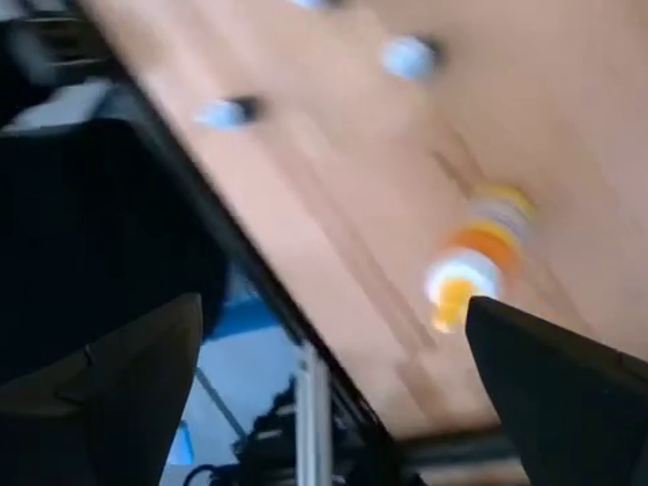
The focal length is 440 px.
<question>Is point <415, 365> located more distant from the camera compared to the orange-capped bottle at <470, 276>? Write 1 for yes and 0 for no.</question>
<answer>1</answer>
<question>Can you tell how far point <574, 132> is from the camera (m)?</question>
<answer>Around 0.225 m</answer>
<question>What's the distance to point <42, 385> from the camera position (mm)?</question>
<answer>Around 60 mm</answer>
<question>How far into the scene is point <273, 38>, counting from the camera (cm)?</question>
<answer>Around 28.3 cm</answer>
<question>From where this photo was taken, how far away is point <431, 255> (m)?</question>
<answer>Around 0.292 m</answer>
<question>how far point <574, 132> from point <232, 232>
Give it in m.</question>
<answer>Around 0.255 m</answer>
